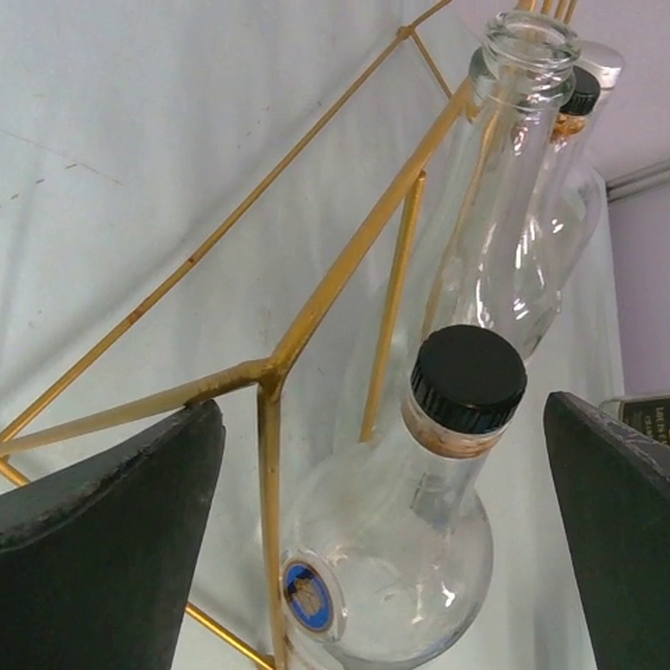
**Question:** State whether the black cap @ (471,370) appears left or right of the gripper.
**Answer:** right

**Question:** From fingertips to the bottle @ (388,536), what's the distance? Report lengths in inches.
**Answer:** 2.8

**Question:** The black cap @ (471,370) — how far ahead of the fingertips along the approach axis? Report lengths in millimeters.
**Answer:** 8

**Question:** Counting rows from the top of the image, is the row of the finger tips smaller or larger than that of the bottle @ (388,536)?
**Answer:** smaller

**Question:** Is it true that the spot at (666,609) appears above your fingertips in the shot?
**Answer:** no

